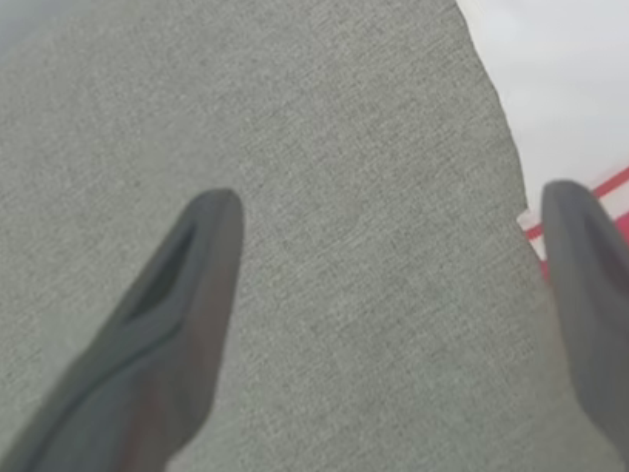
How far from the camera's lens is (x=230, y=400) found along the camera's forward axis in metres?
0.29

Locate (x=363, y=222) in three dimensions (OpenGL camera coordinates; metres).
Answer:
(0.019, 0.005, -0.285)

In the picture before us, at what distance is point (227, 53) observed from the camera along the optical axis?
0.34 meters

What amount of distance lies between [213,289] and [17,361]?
273mm

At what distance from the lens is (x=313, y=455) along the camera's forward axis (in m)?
0.27

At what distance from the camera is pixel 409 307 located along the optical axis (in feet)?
0.89

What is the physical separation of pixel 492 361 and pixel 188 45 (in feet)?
0.65

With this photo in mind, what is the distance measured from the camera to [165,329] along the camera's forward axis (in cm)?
8.7

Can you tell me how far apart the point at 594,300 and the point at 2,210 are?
0.34 m

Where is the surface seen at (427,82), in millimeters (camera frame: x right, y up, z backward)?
(44, 60, -287)

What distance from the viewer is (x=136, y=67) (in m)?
0.36

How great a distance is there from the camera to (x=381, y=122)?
0.29 metres

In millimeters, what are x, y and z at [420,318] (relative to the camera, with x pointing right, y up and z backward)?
(38, -29, -268)

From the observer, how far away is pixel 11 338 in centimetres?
34.8

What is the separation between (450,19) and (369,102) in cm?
4.7

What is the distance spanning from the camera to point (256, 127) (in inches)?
12.51
